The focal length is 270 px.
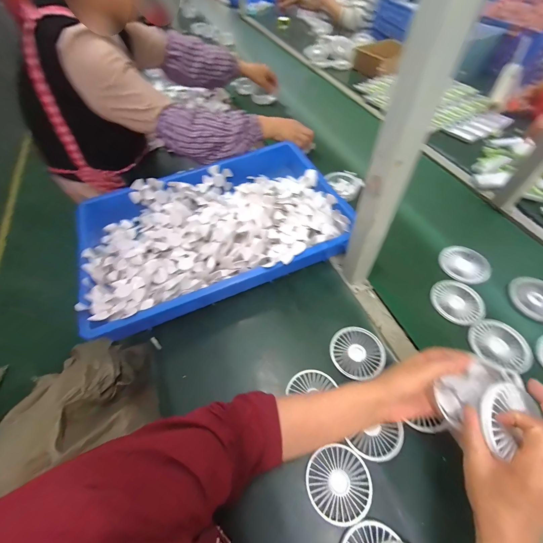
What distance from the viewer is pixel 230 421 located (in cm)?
34.1

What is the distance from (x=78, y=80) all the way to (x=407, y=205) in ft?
2.63

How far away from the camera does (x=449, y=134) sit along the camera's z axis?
0.83 m

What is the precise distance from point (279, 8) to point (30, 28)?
5.878ft

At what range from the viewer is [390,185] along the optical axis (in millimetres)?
359

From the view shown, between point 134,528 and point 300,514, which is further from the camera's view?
point 300,514

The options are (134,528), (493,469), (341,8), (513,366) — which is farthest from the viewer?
(341,8)

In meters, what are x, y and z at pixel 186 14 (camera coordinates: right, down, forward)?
(-0.538, -1.623, 1.691)

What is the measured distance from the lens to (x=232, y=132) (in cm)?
68.1

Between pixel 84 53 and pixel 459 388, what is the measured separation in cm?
89.5

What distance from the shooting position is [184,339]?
52.0 centimetres

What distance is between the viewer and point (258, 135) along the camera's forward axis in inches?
28.70

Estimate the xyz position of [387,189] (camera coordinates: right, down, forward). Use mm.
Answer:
(158, -111, 365)

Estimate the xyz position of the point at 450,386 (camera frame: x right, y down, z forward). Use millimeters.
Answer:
(230, 147, 343)

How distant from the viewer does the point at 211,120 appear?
66.3 cm

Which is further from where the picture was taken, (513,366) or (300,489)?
(513,366)

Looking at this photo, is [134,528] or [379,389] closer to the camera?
[134,528]

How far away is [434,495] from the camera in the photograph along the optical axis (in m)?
0.36

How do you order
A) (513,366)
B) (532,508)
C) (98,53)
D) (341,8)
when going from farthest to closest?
1. (341,8)
2. (98,53)
3. (513,366)
4. (532,508)

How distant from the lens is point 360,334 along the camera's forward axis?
0.48m

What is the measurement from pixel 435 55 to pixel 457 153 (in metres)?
0.70

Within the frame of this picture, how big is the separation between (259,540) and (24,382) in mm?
1535

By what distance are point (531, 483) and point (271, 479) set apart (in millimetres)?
295
